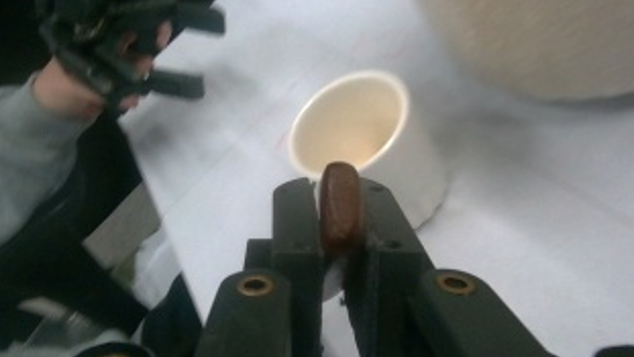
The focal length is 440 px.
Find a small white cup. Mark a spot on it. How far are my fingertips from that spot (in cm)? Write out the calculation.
Where the fingertips would meet: at (323, 215), depth ≈ 11.2 cm
Small white cup: at (357, 125), depth ≈ 24.8 cm
Forward = object depth − fingertip depth = 24.8 − 11.2 = 13.6 cm
Right of the fingertips ≈ 3.0 cm
Down from the fingertips ≈ -4.2 cm
Straight-line distance = √(forward² + right² + down²) = √(13.6² + 3.0² + (-4.2)²) = 14.5 cm
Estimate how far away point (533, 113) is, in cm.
23.5
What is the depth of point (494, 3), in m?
0.17
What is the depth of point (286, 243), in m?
0.08
